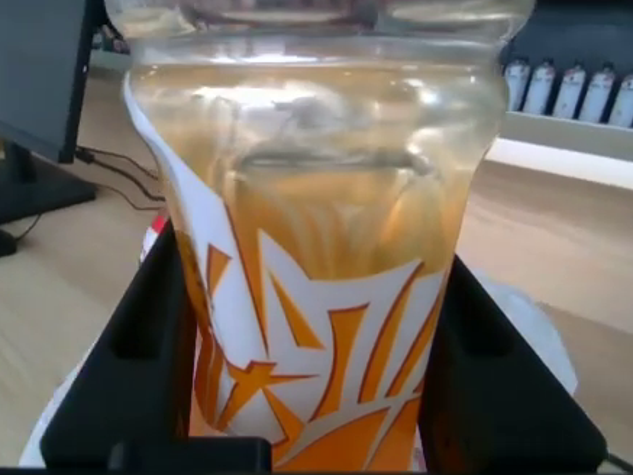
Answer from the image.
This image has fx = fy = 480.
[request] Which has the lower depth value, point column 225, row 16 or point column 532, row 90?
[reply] point column 225, row 16
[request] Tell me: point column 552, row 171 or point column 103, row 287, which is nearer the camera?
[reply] point column 552, row 171
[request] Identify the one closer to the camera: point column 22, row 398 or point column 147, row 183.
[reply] point column 22, row 398
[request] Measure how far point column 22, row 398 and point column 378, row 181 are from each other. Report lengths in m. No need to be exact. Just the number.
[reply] 0.35
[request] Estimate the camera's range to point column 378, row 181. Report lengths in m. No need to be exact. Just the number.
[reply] 0.07
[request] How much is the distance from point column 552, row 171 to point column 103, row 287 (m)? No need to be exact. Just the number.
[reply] 0.40
